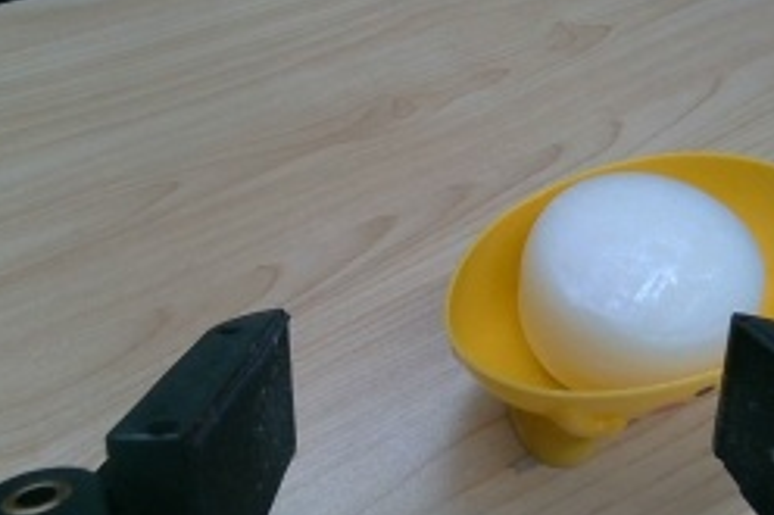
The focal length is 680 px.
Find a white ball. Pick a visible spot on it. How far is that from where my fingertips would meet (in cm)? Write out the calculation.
Where the fingertips would meet: pixel (498, 364), depth ≈ 11.4 cm
White ball: pixel (644, 269), depth ≈ 17.4 cm
Forward = object depth - fingertip depth = 17.4 - 11.4 = 6.0 cm
Right of the fingertips ≈ 4.3 cm
Down from the fingertips ≈ -2.0 cm
Distance = sqrt(forward^2 + right^2 + down^2) = sqrt(6.0^2 + 4.3^2 + (-2.0)^2) = 7.6 cm
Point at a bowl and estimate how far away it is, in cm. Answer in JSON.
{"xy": [566, 419], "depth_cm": 17.6}
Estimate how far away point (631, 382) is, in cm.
17.3
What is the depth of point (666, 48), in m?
0.341
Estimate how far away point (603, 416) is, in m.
0.175
